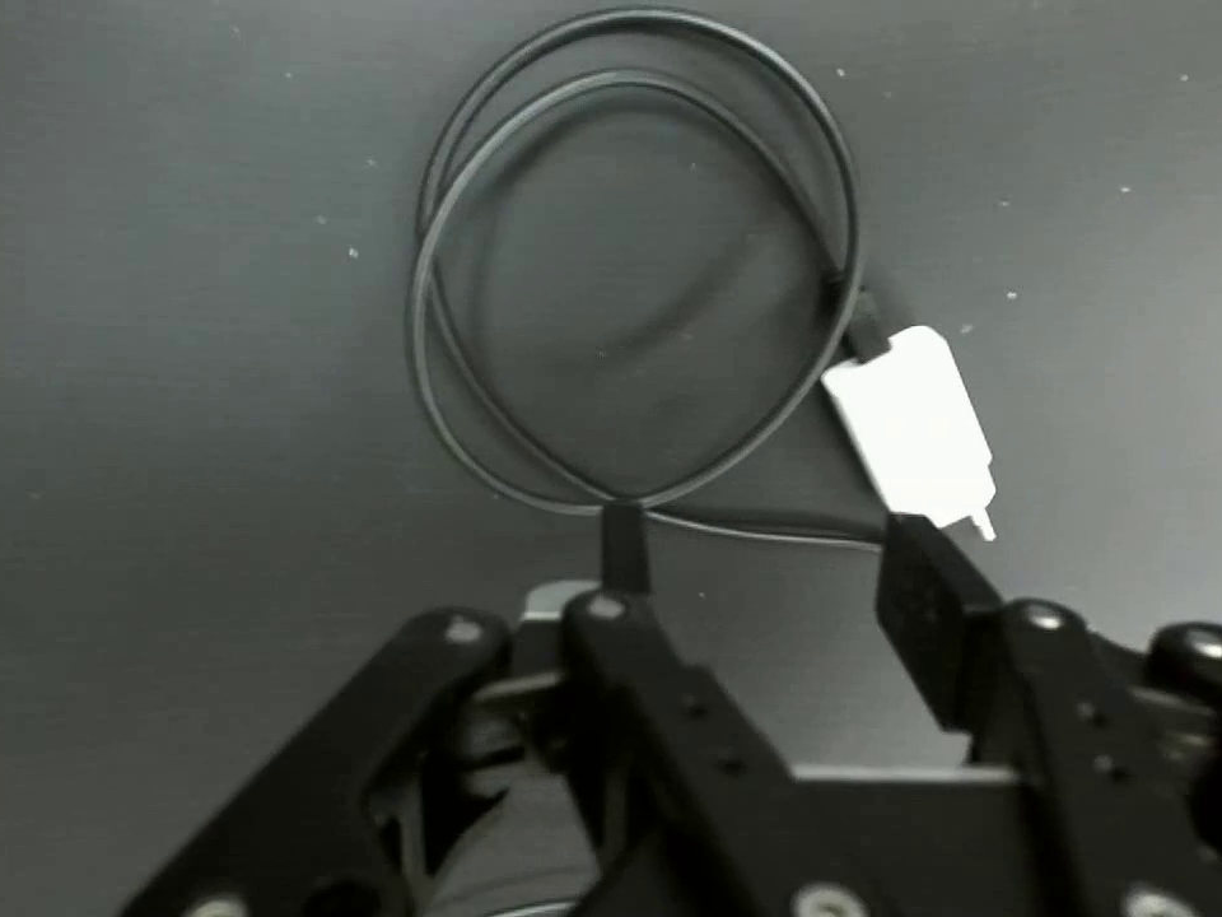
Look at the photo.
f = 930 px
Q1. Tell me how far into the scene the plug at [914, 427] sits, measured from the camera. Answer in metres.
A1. approximately 0.318 metres

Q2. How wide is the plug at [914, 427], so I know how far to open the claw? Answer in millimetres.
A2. approximately 41 millimetres

